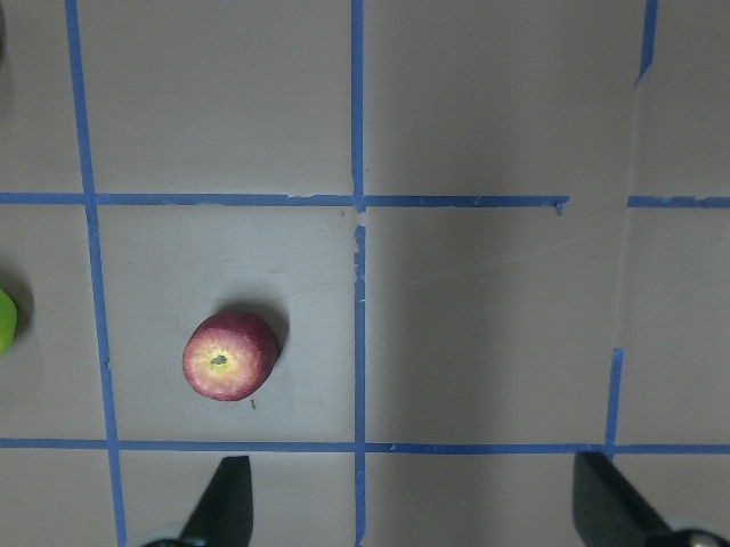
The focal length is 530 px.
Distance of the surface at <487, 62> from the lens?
0.443 m

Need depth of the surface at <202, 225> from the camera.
0.472 m

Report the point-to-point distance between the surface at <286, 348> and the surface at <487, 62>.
0.307 m

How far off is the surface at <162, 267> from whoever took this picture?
0.479 m

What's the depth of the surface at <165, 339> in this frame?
0.493 m

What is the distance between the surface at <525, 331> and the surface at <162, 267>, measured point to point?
0.336 m

